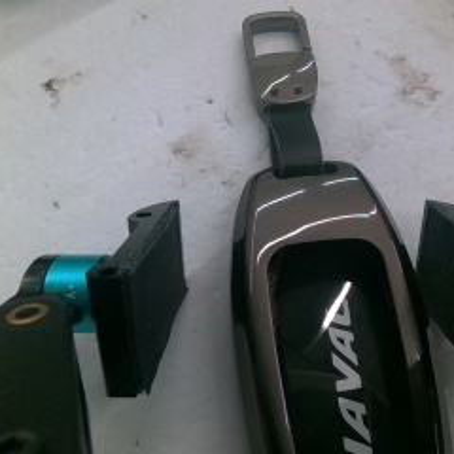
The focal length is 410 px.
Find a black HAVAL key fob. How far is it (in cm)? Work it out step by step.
Position in the image: (330, 318)
Opposite edges: (233, 250), (392, 226)
Span in the image = sqrt((392 - 233)**2 + (250 - 226)**2) = 161 px
Real span ~ 3.4 cm
Depth = focal length * real span / span in the image = 410 * 3.4 / 161 = 8.7 cm
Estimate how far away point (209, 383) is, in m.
0.097
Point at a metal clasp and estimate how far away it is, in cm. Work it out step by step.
Position in the image: (282, 70)
Opposite edges: (248, 65), (311, 55)
Span in the image = sqrt((311 - 248)**2 + (65 - 55)**2) = 64 px
Real span ~ 2.0 cm
Depth = focal length * real span / span in the image = 410 * 2.0 / 64 = 12.8 cm
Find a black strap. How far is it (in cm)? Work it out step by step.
Position in the image: (296, 156)
Opposite edges: (271, 143), (316, 137)
Span in the image = sqrt((316 - 271)**2 + (143 - 137)**2) = 45 px
Real span ~ 1.1 cm
Depth = focal length * real span / span in the image = 410 * 1.1 / 45 = 10.0 cm
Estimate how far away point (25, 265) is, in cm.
10.8
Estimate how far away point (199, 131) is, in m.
0.125
